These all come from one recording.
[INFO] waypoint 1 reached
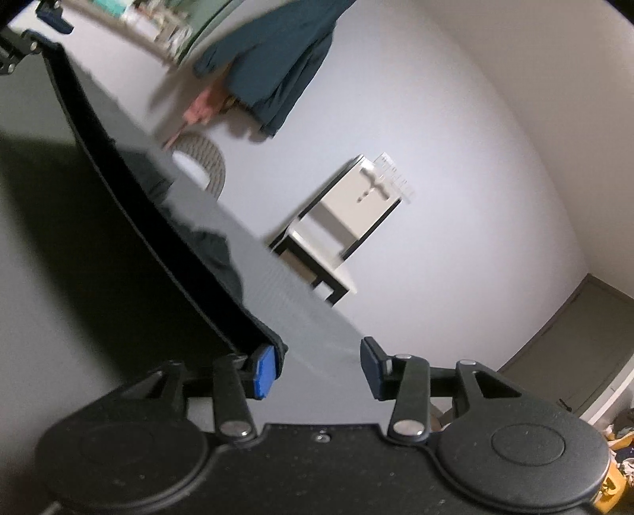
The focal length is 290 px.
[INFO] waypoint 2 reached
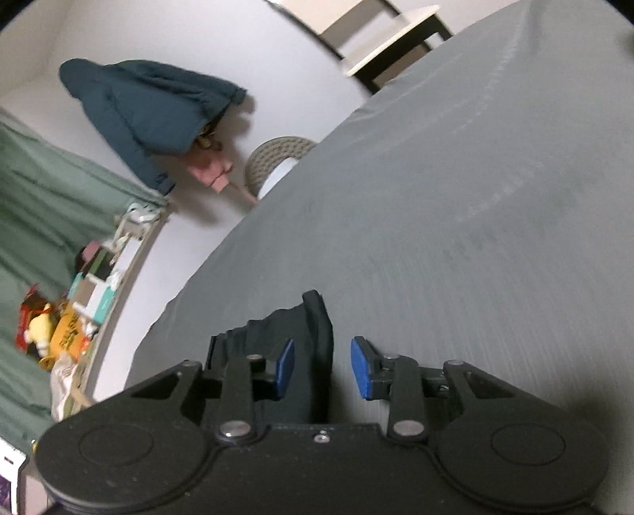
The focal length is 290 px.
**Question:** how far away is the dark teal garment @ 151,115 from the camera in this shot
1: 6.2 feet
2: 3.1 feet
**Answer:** 2

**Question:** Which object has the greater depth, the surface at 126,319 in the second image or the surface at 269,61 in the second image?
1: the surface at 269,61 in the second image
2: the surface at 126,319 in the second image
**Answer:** 1

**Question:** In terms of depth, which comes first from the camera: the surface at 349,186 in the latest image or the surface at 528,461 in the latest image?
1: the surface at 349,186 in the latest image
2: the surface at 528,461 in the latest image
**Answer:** 2

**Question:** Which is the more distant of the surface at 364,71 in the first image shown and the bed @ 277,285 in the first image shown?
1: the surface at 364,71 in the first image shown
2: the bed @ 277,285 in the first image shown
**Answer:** 1

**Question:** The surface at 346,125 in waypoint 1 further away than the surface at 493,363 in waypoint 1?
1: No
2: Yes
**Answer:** 1

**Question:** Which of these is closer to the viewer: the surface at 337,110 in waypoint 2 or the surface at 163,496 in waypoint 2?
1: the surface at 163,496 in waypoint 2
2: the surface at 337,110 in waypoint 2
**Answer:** 1

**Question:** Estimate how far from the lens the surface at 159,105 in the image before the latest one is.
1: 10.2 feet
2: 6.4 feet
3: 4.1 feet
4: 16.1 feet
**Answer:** 3

